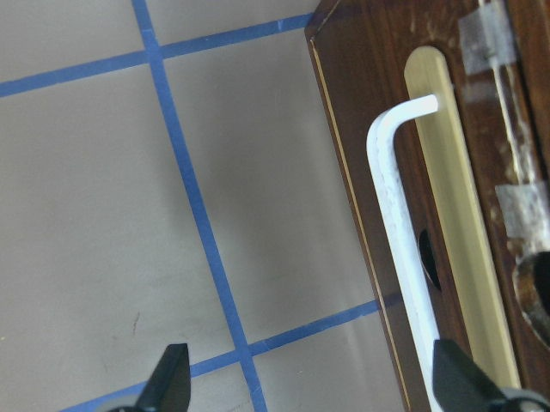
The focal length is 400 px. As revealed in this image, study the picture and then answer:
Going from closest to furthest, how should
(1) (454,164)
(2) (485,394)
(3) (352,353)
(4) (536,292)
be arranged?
(2) (485,394) < (4) (536,292) < (1) (454,164) < (3) (352,353)

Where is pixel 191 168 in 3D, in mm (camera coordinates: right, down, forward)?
(-67, -30, 309)

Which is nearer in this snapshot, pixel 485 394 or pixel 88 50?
pixel 485 394

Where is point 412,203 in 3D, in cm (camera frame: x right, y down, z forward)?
(7.3, -0.2, 21.7)

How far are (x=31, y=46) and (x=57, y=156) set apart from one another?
3.17 inches

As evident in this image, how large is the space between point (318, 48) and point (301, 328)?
0.728ft

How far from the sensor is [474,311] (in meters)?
0.184

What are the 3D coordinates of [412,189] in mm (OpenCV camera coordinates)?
(72, -10, 213)

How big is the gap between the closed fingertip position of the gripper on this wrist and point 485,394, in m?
0.068

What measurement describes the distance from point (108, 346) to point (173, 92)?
200 mm

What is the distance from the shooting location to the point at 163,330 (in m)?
0.309

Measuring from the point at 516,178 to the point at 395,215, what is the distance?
1.87 inches

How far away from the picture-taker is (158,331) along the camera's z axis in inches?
12.16

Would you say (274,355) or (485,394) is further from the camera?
(274,355)

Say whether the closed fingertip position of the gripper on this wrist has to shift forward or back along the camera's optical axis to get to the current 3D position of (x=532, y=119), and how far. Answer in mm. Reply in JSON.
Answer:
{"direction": "back", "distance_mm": 26}

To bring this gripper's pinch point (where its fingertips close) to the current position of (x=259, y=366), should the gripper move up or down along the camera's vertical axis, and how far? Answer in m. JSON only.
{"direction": "down", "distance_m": 0.072}

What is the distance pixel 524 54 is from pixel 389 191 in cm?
6.9

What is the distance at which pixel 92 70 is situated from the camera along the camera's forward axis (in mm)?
294

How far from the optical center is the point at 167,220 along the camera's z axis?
1.007ft

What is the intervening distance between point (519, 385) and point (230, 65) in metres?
0.273

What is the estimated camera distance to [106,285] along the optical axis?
30.1 centimetres

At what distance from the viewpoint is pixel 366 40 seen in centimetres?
22.4

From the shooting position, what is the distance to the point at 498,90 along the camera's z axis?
14.0cm

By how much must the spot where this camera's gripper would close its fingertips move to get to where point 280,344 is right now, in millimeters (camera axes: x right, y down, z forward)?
(-10, 55, 165)

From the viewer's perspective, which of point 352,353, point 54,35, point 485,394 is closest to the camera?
point 485,394

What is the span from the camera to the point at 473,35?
0.469 feet
